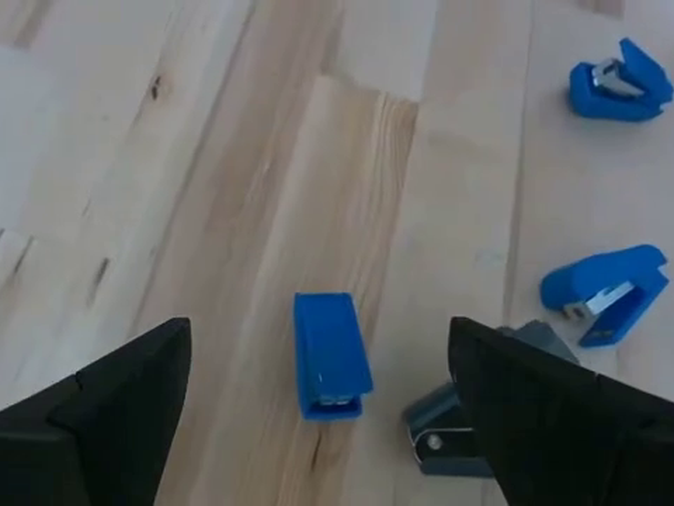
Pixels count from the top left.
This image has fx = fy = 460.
(1) wrist cam says up or down from the gripper axis for the grey staple remover near x=445, y=423?
A) up B) down
Solution: B) down
(2) I'd like the distance from the camera to the grey staple remover near x=445, y=423.
A) 0.253 meters B) 0.134 meters
Solution: B) 0.134 meters
(3) Quick one: gripper-relative move to the small blue stapler near x=330, y=356, all three components?
Solution: Right by 0.004 meters, down by 0.014 meters, forward by 0.014 meters
(4) Which direction and how far sideways to align the fingertips with the grey staple remover near x=445, y=423?
A) right by 0.038 meters B) left by 0.038 meters
Solution: A) right by 0.038 meters
